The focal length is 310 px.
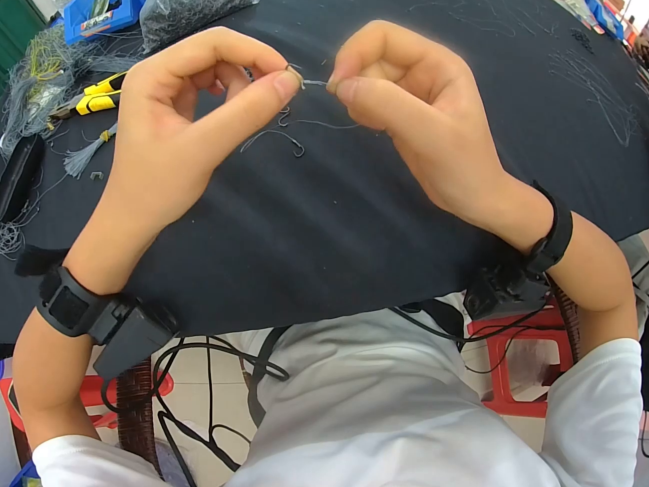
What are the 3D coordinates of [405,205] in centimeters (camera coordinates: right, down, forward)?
(6.1, -2.8, 22.2)

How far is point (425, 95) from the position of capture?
0.136 metres

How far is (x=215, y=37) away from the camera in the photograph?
0.331 feet

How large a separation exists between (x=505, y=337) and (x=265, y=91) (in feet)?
3.111

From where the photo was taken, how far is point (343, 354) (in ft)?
1.048

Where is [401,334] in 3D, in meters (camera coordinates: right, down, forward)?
(0.091, 0.103, 0.336)

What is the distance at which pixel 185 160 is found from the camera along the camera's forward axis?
108 millimetres

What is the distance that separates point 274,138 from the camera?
23.5 cm

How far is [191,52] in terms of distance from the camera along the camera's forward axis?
10.1 centimetres

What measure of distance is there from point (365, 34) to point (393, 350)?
0.302 m

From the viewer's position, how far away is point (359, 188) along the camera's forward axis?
22.6 centimetres

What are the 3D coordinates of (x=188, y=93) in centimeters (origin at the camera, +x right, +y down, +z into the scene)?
(-6.8, -8.0, 13.6)

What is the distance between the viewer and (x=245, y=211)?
0.702 feet

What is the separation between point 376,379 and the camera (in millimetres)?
295
